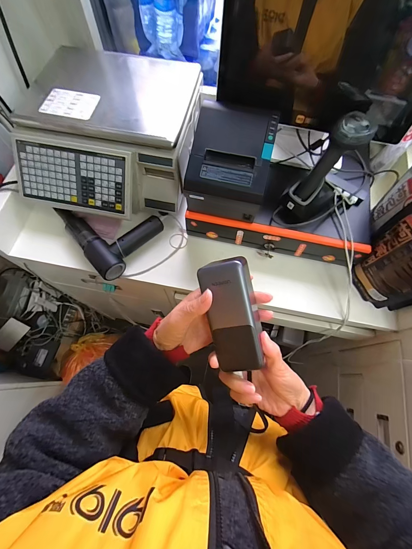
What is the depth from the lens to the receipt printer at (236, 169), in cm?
51.5
